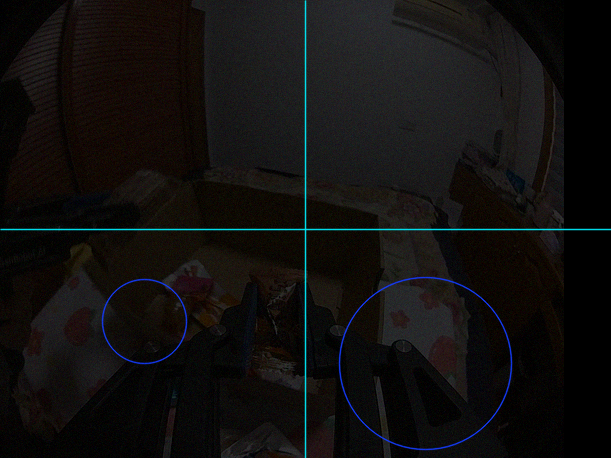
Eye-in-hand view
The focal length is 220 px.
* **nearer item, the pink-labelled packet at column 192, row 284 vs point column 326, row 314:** point column 326, row 314
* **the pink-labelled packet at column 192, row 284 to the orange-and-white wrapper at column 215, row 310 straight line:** 56 millimeters
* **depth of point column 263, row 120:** 1898 millimeters
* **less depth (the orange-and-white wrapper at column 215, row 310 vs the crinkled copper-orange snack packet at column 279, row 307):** the crinkled copper-orange snack packet
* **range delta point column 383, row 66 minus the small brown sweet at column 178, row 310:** 1012 millimeters
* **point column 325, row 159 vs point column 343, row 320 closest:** point column 343, row 320
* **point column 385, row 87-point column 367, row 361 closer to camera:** point column 367, row 361
